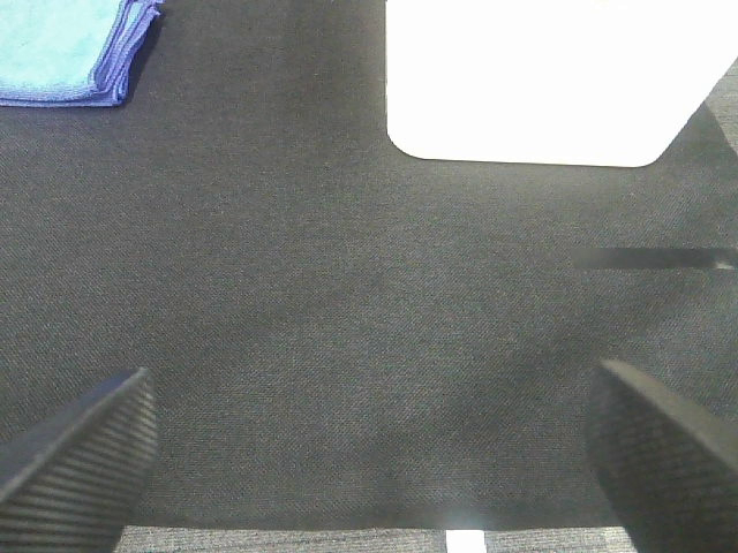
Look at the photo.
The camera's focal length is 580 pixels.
> What distance separates the point at (224, 28) from the camera? I need it in inches. Format: JSON
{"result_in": 19.7}
> Which object lies further away from the lens, the point at (385, 67) or the point at (366, 385)? Format: JSON
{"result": "point at (385, 67)"}
> Is the point at (167, 467) more remote from the camera than the point at (557, 128)? Format: JSON
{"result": false}
> Which one's nearer, the point at (262, 332) or the point at (319, 180)? Format: JSON
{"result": "point at (262, 332)"}
> How far is the point at (262, 332) from the point at (167, 467)? I need it in inches. Format: JSON
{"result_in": 3.5}
> What distance is there between the point at (366, 385) and the point at (385, 67)? I need it in inches. Format: JSON
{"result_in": 10.7}
